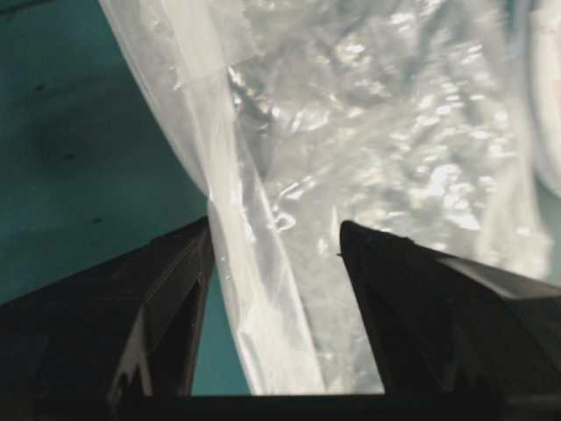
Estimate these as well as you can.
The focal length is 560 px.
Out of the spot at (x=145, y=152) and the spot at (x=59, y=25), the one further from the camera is the spot at (x=145, y=152).
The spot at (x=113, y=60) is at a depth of 6.6 inches.
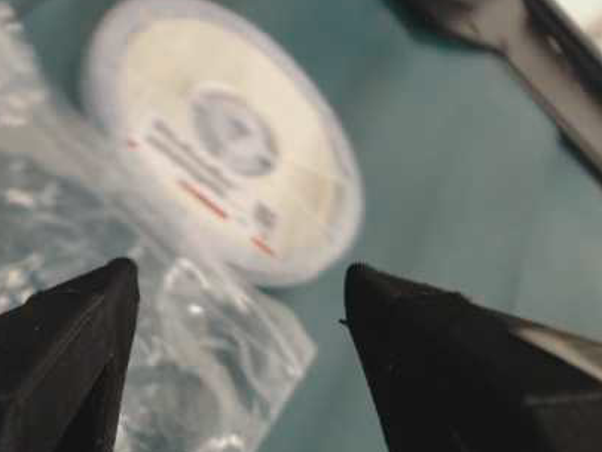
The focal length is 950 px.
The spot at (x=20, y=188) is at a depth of 14.3 inches.
